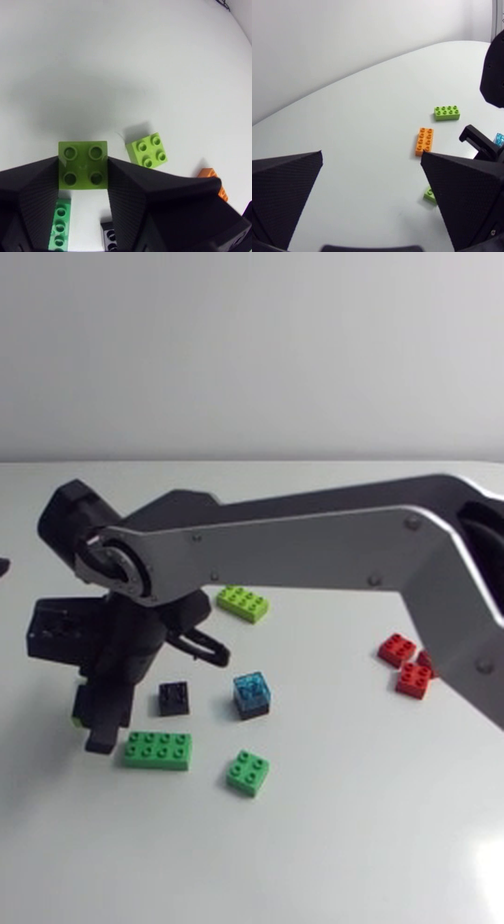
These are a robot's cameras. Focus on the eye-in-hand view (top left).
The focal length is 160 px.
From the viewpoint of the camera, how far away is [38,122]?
0.463 feet

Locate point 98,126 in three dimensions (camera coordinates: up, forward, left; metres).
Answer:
(-0.001, 0.160, 0.027)

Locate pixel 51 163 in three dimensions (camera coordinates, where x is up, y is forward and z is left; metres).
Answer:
(-0.021, 0.075, 0.038)

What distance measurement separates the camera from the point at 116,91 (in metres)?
0.175

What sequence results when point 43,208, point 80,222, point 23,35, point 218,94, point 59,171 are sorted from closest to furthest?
point 43,208 → point 59,171 → point 80,222 → point 23,35 → point 218,94

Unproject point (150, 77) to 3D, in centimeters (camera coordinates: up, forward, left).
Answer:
(6.0, 19.4, -3.3)

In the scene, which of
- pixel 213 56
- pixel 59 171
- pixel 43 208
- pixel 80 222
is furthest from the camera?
pixel 213 56

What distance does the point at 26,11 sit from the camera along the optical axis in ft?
0.543

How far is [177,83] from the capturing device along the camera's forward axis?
206 millimetres

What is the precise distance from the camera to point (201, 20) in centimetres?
29.4

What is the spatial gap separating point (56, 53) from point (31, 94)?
6.1cm

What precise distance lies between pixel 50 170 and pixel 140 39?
211 mm

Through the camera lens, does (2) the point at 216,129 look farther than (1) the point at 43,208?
Yes

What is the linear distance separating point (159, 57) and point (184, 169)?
0.150 m

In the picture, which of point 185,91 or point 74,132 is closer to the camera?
point 74,132

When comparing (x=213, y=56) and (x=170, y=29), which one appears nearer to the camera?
(x=170, y=29)

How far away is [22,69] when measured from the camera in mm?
146

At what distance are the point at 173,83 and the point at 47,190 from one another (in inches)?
7.57

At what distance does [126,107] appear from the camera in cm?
17.4

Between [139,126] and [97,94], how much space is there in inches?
2.22

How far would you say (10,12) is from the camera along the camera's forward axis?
15.7cm

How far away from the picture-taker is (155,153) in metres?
0.151

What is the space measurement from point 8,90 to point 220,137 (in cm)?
29.2
